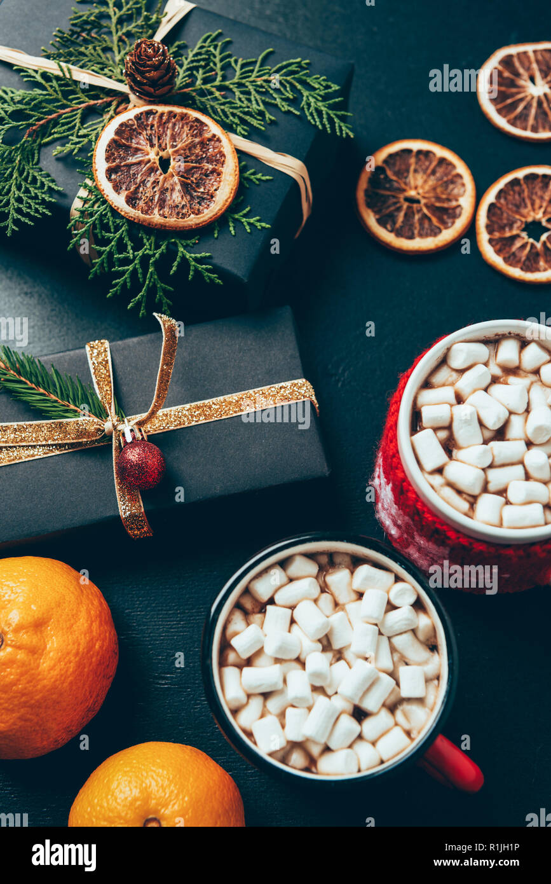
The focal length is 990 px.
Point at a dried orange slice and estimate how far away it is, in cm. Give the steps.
Position in the image: (166, 166)
Edge pixels: (95, 149), (237, 186)
Span in pixels = sqrt((237 - 95)^2 + (186 - 149)^2) = 147 px
Physical span ≈ 5.6 cm
Distance = focal length * physical span / span in pixels = 990 * 5.6 / 147 = 37.7 cm
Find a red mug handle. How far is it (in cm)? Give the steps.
Position in the image: (451, 766)
Edge pixels: (428, 749), (481, 787)
Span in pixels = sqrt((481 - 428)^2 + (787 - 749)^2) = 65 px
Physical span ≈ 2.3 cm
Distance = focal length * physical span / span in pixels = 990 * 2.3 / 65 = 35.0 cm
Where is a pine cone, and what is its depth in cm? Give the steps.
Position in the image: (150, 70)
Edge pixels: (145, 40), (154, 99)
Span in pixels = sqrt((154 - 145)^2 + (99 - 40)^2) = 60 px
Physical span ≈ 2.2 cm
Distance = focal length * physical span / span in pixels = 990 * 2.2 / 60 = 36.3 cm
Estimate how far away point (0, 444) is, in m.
0.38
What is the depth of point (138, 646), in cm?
40.3
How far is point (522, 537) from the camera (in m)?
0.33
